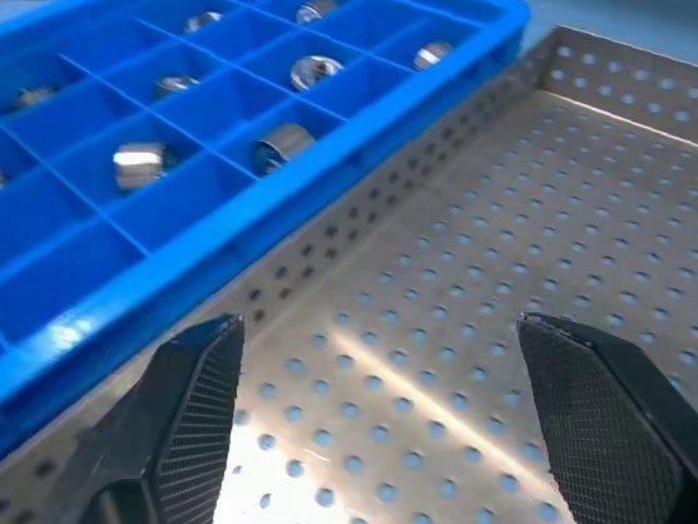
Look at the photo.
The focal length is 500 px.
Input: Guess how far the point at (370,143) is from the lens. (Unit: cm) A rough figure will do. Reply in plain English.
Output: From the viewpoint of this photo, the point at (370,143) is 25 centimeters away.
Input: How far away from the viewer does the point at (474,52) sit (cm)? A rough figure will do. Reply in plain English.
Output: The depth of the point at (474,52) is 30 centimeters.
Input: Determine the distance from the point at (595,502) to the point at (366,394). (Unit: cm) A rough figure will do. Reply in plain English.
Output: The direct distance between the point at (595,502) and the point at (366,394) works out to 14 centimeters.
